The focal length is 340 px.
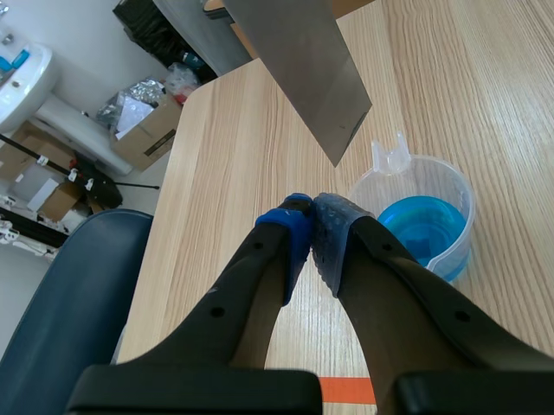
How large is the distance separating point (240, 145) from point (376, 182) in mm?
296

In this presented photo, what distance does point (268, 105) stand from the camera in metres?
0.538

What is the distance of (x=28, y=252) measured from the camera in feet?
5.399

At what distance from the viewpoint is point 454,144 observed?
34.5cm

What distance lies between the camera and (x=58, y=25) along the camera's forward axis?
1842mm

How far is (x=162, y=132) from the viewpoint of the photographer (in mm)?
2040

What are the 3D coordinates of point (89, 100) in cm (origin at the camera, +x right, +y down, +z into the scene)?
(-119.3, -71.0, 211.5)

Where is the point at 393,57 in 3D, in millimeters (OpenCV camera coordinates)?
(150, -207, 446)

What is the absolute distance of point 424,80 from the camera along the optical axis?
0.402 m

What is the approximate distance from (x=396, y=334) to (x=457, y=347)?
0.020 metres

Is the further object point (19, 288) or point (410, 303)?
point (19, 288)

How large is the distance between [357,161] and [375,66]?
154 millimetres

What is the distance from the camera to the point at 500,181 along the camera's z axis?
306 mm

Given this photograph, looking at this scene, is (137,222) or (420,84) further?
(137,222)

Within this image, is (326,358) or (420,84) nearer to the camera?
(326,358)

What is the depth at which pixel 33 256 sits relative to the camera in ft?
5.431

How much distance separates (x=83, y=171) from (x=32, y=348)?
1.671 m
